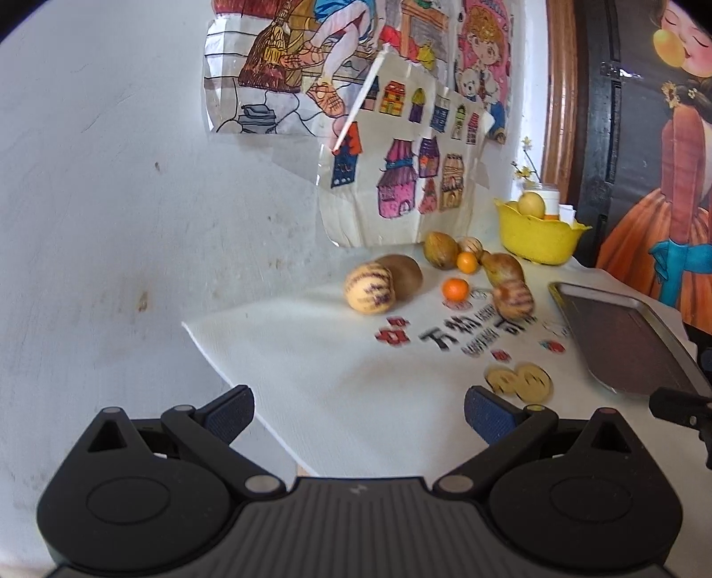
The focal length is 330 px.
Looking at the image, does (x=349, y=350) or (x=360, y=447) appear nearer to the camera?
(x=360, y=447)

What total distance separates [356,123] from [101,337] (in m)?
0.350

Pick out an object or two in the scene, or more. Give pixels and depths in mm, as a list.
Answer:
- yellow bowl (536,238): 553 mm
- striped melon (368,289): 315 mm
- metal tray (623,338): 333 mm
- brown kiwi (403,277): 362 mm
- wall (111,200): 205 mm

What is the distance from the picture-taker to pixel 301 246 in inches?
14.31

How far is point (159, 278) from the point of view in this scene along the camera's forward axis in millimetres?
261

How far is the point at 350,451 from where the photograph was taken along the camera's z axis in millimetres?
182

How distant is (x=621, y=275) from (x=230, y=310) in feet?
3.321

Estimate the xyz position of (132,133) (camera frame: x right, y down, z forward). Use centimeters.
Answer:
(-18.5, -14.2, 19.3)

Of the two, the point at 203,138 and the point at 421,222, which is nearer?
the point at 203,138

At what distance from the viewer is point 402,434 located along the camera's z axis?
19.7 centimetres

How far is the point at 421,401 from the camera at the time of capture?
22.8 cm

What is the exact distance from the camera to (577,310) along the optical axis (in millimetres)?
406

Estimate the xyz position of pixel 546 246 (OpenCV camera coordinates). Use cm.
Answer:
(36.1, -11.6, 55.3)

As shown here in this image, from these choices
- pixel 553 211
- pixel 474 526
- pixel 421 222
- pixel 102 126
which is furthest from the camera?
pixel 553 211

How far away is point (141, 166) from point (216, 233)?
10.0 centimetres

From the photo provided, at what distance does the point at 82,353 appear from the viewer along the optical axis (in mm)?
222

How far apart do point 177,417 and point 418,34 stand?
1.678 feet

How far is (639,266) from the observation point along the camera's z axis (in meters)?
0.697
